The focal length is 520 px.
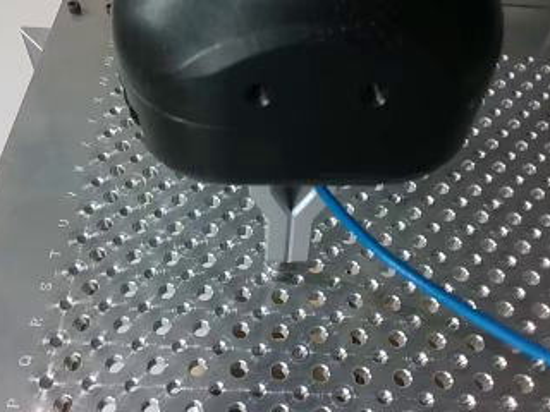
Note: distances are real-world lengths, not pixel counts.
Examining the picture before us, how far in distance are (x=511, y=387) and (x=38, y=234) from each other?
259mm

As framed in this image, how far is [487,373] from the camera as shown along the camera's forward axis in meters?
0.263

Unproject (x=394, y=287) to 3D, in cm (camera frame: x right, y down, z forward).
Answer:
(6.5, 4.5, 28.7)

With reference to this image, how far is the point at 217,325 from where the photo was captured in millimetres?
265

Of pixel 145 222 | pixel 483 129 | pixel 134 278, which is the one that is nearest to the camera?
pixel 134 278

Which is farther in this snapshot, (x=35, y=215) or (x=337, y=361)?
(x=35, y=215)

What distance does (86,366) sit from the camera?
24.7cm

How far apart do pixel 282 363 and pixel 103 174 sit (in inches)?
6.15

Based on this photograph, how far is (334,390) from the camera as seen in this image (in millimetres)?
251

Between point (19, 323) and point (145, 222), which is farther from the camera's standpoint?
point (145, 222)

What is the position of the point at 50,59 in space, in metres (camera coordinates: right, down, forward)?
(-0.159, -0.104, 0.369)

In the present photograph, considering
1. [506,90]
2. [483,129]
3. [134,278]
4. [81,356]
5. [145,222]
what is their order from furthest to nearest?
1. [506,90]
2. [483,129]
3. [145,222]
4. [134,278]
5. [81,356]

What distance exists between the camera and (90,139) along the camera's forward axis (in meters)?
0.329

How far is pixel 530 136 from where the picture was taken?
36.5cm

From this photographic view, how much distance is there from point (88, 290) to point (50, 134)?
11.5 cm

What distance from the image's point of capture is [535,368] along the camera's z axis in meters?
0.267

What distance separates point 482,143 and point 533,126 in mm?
44

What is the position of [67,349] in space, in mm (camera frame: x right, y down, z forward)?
(-102, 71, 251)

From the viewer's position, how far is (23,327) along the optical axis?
0.255 metres

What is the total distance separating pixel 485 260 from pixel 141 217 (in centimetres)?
19.8

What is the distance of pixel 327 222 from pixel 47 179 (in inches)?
6.67

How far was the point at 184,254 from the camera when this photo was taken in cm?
28.8

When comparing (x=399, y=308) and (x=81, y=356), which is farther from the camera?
(x=399, y=308)
